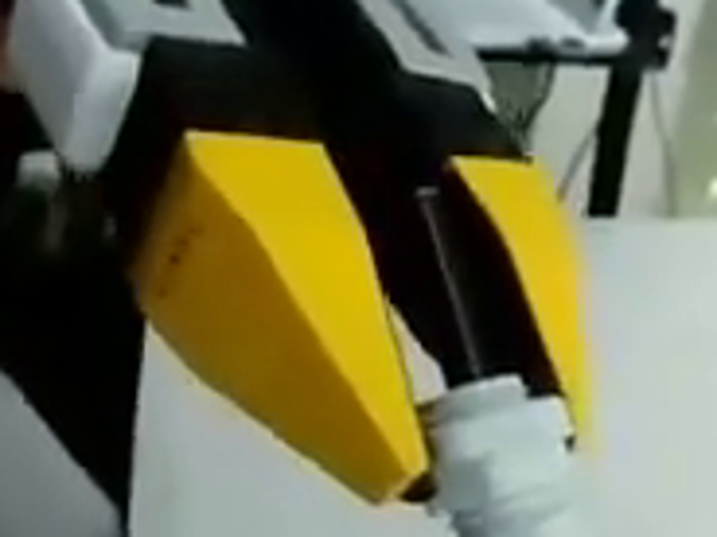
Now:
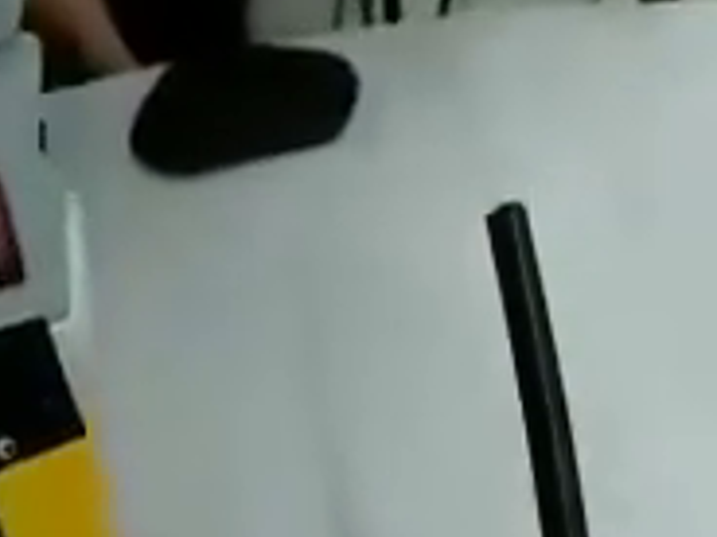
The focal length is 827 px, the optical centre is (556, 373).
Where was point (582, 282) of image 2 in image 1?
hidden
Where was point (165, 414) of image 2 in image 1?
hidden
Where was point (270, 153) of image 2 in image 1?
hidden
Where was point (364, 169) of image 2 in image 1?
hidden
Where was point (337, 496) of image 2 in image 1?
hidden
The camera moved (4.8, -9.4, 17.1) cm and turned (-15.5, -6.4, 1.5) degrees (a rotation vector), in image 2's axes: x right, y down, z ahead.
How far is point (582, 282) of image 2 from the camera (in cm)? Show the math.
Match in image 1: hidden, so can't triangulate
Depth by eye ≈ 28.6 cm
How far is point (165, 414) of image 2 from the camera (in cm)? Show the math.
Match in image 1: hidden, so can't triangulate
Depth by eye ≈ 23.9 cm
